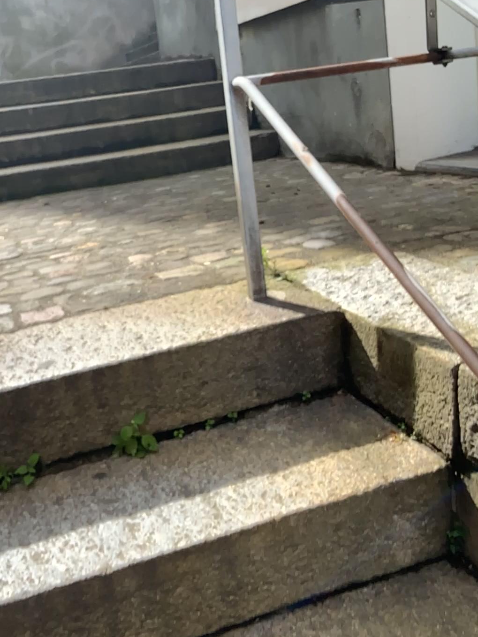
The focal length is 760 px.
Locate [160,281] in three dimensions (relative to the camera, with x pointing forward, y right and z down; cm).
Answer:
(179, -19, -9)

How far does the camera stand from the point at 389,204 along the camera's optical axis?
235cm

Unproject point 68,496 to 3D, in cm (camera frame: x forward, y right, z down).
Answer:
(126, -28, 29)

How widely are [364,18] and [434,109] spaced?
655mm

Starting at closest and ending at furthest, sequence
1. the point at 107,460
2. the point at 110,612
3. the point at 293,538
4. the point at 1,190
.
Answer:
the point at 110,612
the point at 293,538
the point at 107,460
the point at 1,190

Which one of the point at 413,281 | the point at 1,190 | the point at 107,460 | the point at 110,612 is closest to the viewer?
the point at 110,612

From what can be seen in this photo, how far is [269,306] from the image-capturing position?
1.50 m

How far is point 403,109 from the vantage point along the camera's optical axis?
309cm

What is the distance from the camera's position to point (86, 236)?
98.1 inches

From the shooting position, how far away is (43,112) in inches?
174

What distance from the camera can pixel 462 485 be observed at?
4.09 ft

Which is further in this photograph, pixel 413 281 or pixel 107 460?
pixel 413 281

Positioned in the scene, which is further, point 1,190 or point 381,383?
point 1,190

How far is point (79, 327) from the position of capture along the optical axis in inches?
59.5

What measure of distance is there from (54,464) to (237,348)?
39 centimetres

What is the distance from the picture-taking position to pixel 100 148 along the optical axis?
163 inches

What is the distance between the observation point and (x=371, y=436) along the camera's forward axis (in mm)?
1343

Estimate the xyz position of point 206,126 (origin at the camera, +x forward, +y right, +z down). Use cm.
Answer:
(437, -19, -113)

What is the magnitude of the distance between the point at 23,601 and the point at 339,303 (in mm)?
794

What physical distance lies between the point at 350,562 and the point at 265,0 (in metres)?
3.39

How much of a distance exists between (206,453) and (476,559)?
18.3 inches

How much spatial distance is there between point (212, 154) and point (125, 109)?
0.78 metres

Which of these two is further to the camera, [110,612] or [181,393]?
[181,393]
